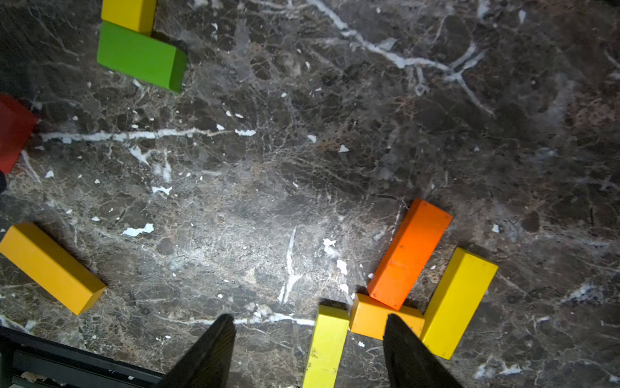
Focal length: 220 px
- Compared with the jaws, is the short amber block at (372, 318) on the left or the right?
- Pretty sure it's right.
- What is the remaining forward travel for the fingers to reach the short amber block at (372, 318)?
- 2.6 inches more.
- Give me the fingertip distance to the yellow bar at (459, 302).
- The yellow bar at (459, 302) is 6.4 inches away.
- How far does the orange block at (408, 252) sit to either side of the jaws?
- 3.3 inches to the right, approximately.
- Sideways, where's the lemon-yellow bar at (327, 342) compared to the fingertips?
- Roughly 0.7 inches to the right.
- Estimate how far from the lens the orange block at (408, 252) is.
- Around 7.2 inches.
